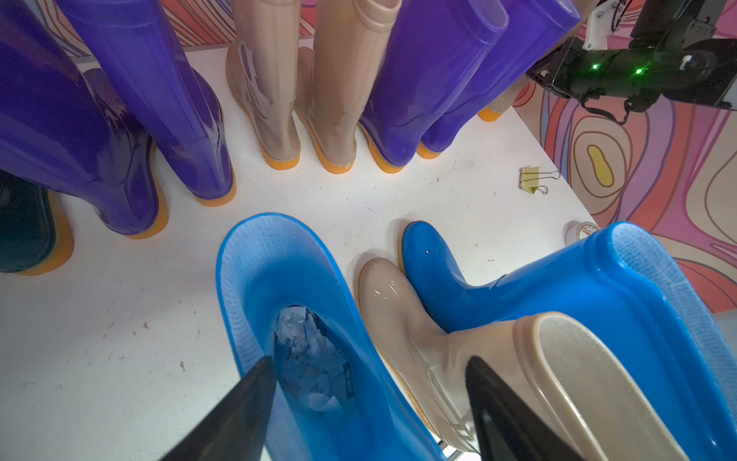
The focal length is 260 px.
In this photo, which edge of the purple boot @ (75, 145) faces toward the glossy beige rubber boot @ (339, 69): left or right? Right
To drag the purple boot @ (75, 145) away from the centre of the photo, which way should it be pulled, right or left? Left
